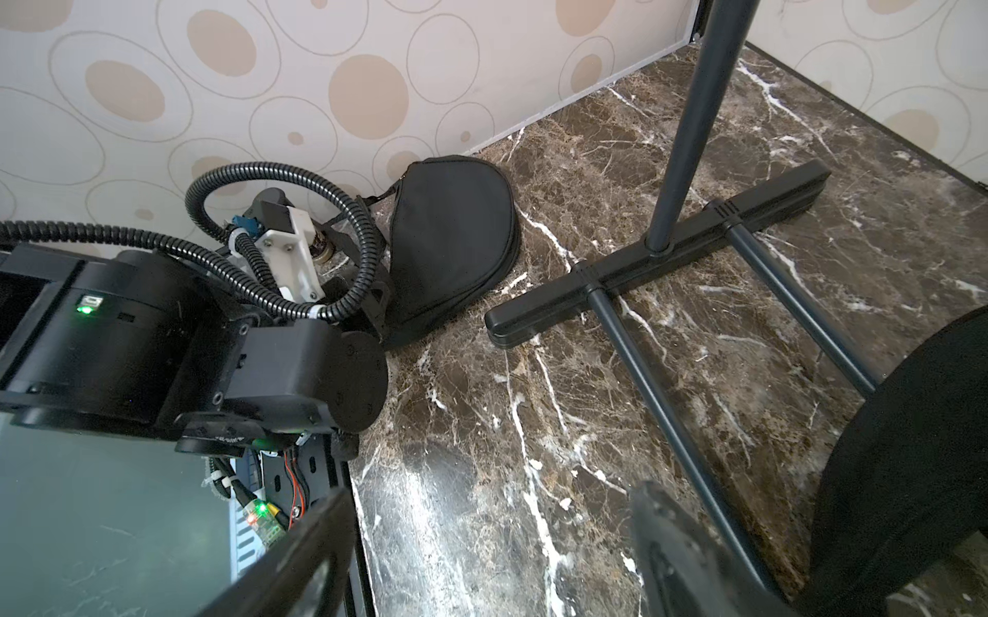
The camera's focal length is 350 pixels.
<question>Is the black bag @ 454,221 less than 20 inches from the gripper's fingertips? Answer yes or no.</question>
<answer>Yes.</answer>
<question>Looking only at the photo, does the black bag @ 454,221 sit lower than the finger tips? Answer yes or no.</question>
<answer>No.</answer>
